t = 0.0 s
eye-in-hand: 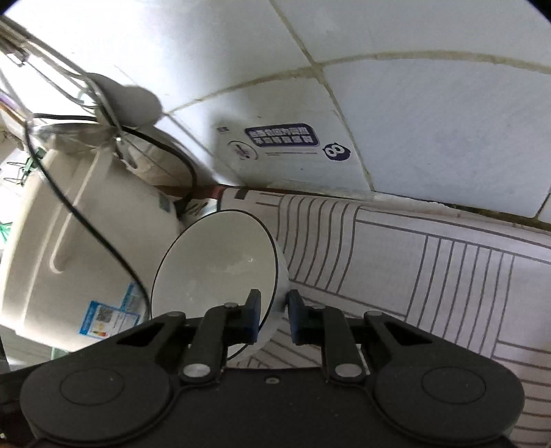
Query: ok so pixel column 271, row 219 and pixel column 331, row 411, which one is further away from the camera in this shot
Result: Pixel column 271, row 219
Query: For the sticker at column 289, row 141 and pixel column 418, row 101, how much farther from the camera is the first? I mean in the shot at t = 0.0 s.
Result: 8.4 cm
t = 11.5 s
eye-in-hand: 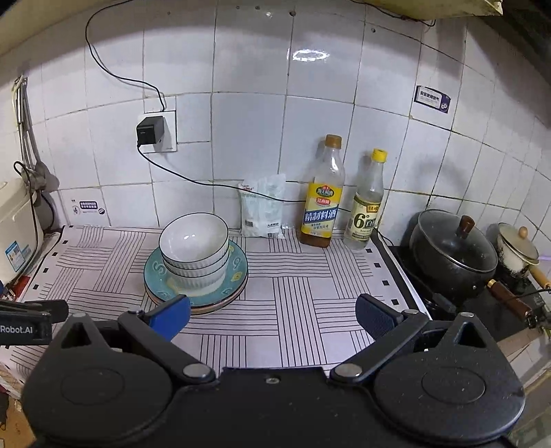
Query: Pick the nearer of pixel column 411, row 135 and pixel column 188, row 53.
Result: Pixel column 188, row 53
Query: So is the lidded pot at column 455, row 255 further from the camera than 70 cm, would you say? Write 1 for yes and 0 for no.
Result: 0
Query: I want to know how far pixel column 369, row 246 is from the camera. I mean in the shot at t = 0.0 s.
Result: 18.0 cm
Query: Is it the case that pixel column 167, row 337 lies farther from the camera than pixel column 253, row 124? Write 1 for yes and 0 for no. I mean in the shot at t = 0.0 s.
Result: 0
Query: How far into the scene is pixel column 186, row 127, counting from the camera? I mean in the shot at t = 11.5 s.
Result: 48.2 cm
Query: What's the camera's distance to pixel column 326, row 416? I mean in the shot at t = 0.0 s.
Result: 4.2 cm
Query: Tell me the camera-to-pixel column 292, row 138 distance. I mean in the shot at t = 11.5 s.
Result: 52.2 cm
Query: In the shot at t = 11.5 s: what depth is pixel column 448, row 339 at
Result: 6.2 cm
